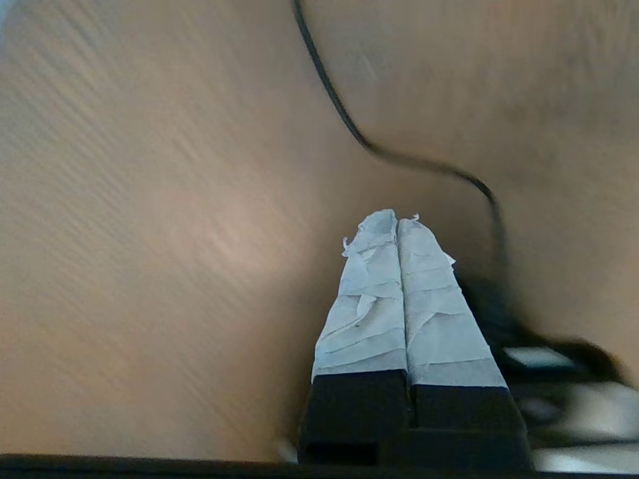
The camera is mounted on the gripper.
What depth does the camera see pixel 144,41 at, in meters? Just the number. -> 0.470
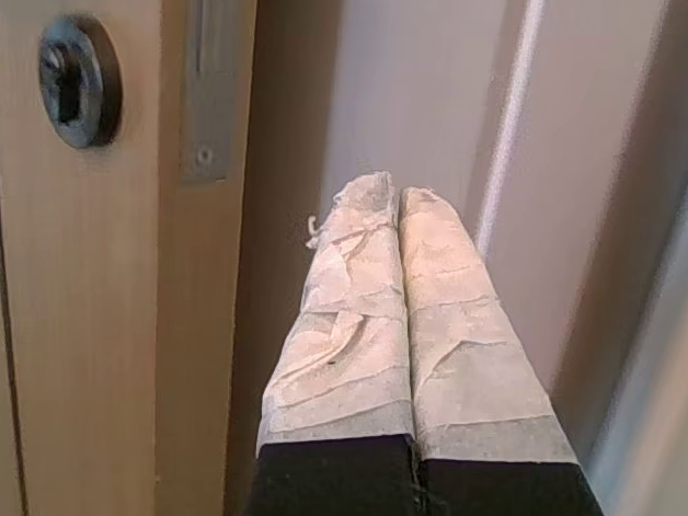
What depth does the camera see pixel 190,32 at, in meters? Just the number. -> 0.255
